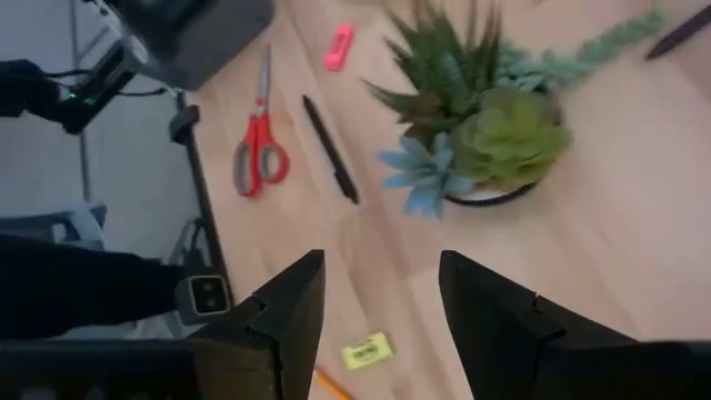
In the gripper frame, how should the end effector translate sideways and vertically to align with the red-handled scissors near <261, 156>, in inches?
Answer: left 4.6 inches, down 1.6 inches
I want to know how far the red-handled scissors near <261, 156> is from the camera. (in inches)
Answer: 16.5 inches
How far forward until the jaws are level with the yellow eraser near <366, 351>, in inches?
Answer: 6.1 inches
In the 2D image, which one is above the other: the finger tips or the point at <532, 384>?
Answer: the finger tips
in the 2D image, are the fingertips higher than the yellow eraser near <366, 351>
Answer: yes
